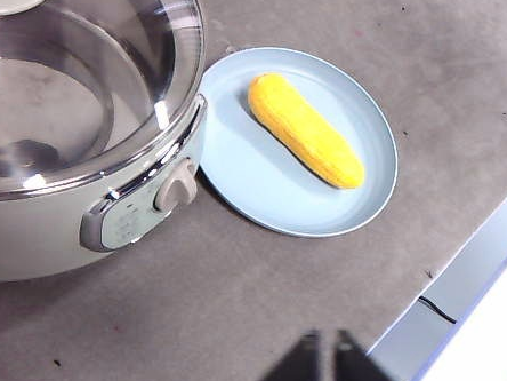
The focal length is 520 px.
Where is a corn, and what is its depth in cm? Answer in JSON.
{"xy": [279, 106], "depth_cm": 47.0}
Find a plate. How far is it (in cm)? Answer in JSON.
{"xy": [254, 172], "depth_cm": 46.3}
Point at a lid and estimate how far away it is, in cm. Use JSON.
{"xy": [79, 61], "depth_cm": 40.0}
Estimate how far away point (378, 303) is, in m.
0.46
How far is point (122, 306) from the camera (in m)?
0.38
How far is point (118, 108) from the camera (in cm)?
40.3
